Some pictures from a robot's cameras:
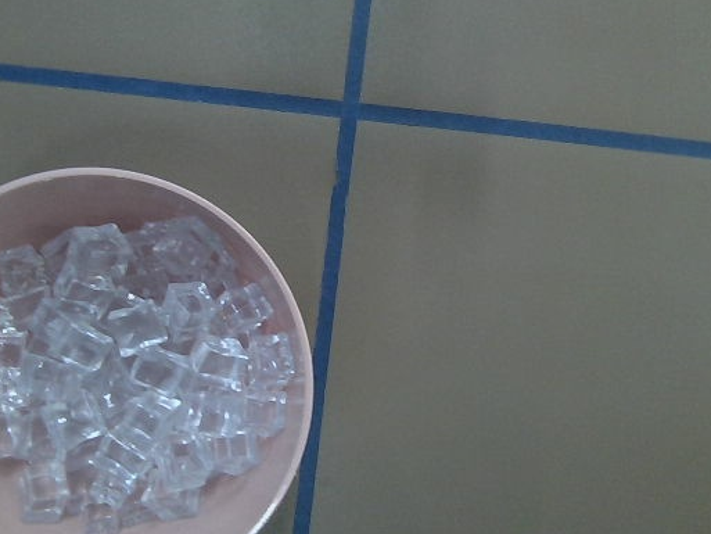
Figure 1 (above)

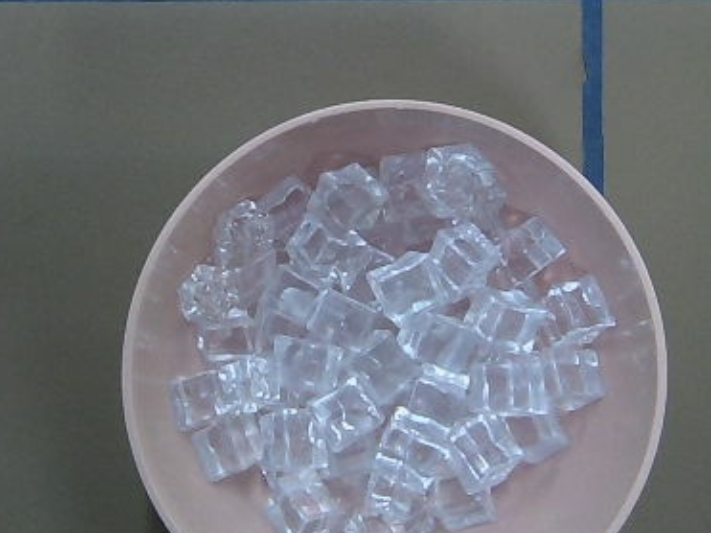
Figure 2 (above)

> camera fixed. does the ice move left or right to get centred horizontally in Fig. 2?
right
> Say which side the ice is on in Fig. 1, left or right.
left
